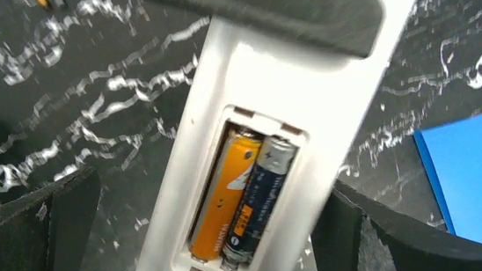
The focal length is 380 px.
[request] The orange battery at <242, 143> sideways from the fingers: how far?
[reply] Right: 1.4 centimeters.
